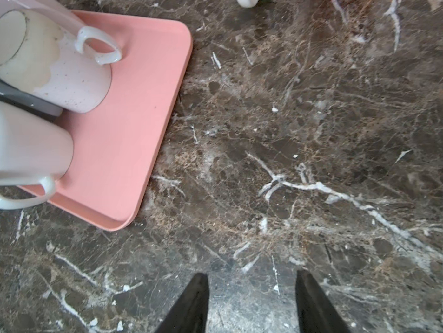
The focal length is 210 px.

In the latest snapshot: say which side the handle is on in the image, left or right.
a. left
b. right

a. left

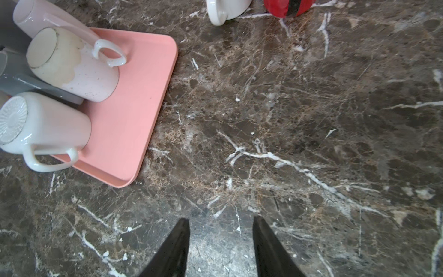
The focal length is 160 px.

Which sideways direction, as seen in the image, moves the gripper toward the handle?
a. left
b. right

a. left

